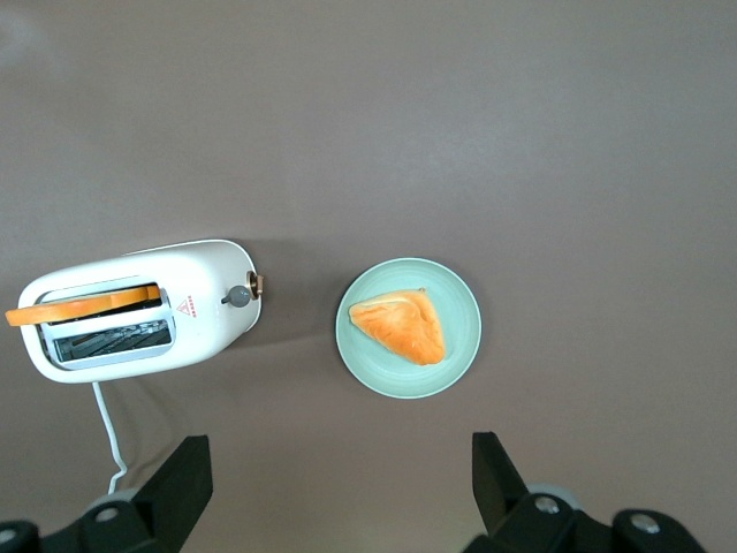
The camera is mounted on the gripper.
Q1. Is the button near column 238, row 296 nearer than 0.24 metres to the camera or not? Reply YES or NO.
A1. NO

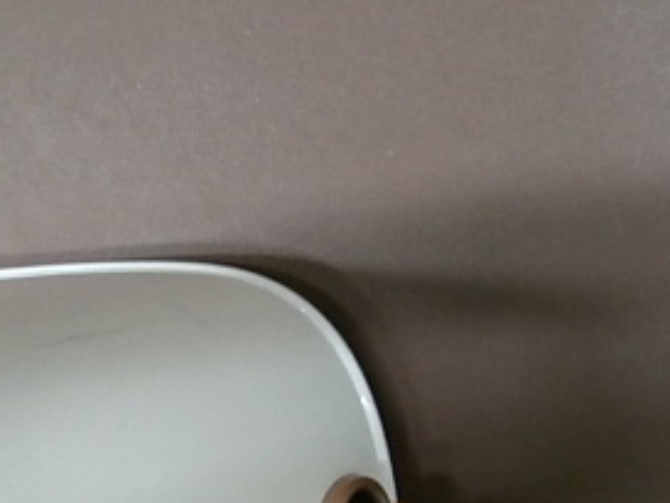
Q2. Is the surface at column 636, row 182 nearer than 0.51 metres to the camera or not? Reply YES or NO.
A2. YES

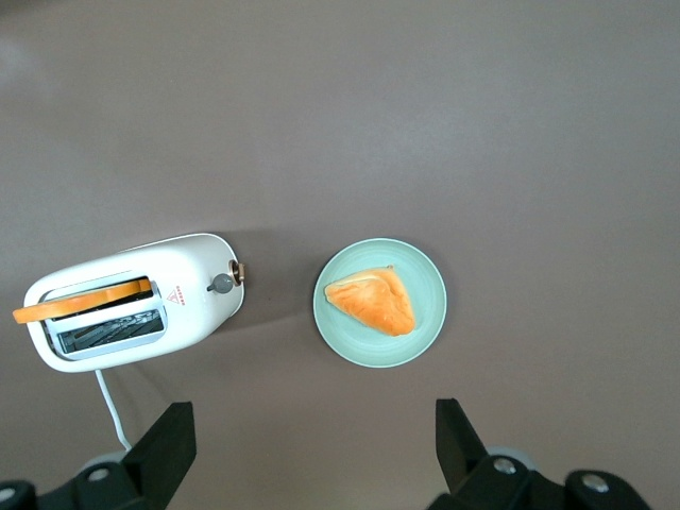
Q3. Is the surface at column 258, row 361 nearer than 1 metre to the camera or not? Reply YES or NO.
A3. YES

